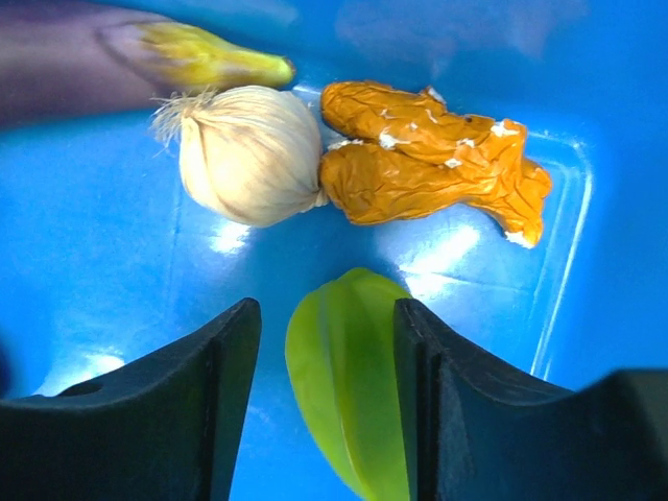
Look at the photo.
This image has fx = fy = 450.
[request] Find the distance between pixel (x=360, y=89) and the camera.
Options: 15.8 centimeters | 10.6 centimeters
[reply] 15.8 centimeters
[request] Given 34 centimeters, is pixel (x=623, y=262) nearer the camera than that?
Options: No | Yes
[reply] Yes
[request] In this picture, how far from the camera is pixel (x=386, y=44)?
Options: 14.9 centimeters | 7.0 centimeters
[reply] 14.9 centimeters
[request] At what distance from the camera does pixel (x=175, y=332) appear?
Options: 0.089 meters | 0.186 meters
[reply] 0.186 meters
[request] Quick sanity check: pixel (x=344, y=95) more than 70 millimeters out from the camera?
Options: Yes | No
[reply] Yes
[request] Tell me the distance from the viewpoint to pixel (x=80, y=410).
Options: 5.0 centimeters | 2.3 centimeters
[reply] 5.0 centimeters
